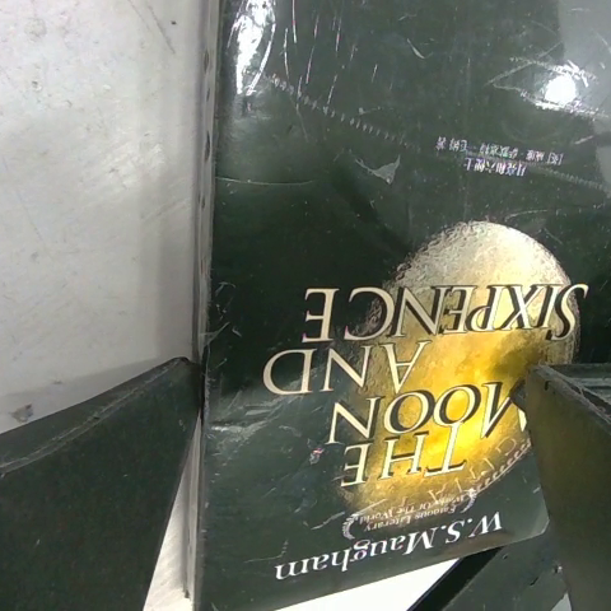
<question>Where does the cover @ (x=448, y=133) sit, left or right, with respect to the gripper? Tell me briefly.</question>
<answer>Right, as far as I can tell.</answer>
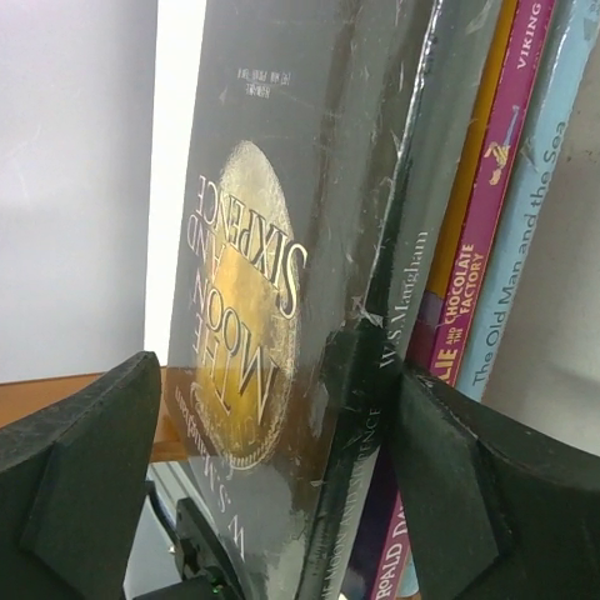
<question>Where does the light-blue book @ (x=498, y=288) sit, left or right, with respect to the gripper? Tell me briefly.</question>
<answer>Right, as far as I can tell.</answer>
